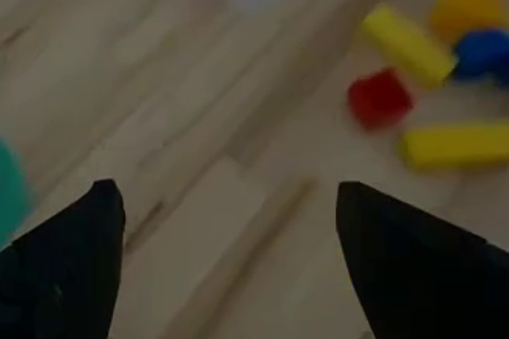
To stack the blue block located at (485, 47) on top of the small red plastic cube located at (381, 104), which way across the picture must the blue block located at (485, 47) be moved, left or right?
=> Left.
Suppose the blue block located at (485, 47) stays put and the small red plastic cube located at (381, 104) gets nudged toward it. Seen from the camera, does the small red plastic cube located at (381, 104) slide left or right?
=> Right.
